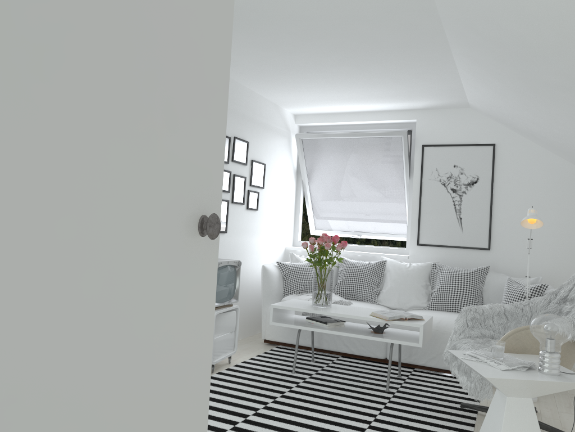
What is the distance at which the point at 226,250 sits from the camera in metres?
4.65

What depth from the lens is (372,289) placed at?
4.88 m

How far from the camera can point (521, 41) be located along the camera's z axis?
2659 millimetres

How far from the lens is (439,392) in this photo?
3649mm

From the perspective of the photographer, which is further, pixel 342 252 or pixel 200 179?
pixel 342 252

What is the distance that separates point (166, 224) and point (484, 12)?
8.13 ft

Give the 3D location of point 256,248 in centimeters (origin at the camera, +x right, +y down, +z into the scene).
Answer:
(-33, 34, 519)

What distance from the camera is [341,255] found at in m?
5.64

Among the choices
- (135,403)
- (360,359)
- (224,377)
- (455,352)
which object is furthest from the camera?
(360,359)

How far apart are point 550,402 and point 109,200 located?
3883mm

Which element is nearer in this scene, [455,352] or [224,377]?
[455,352]

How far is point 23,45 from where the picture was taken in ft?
1.68

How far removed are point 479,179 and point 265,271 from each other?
7.73 ft

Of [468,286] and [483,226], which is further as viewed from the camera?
[483,226]

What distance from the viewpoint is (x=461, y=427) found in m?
3.00

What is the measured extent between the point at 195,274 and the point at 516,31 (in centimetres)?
247

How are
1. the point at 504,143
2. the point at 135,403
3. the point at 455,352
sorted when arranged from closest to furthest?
the point at 135,403 → the point at 455,352 → the point at 504,143

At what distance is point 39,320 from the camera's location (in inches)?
21.2

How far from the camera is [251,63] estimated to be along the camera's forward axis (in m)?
4.15

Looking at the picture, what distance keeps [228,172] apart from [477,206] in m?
2.53

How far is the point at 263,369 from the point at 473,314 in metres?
1.67

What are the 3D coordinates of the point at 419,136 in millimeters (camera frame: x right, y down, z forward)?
(1418, -852, 5340)

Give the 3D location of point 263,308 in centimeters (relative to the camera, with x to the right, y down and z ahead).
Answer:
(-23, 90, 484)
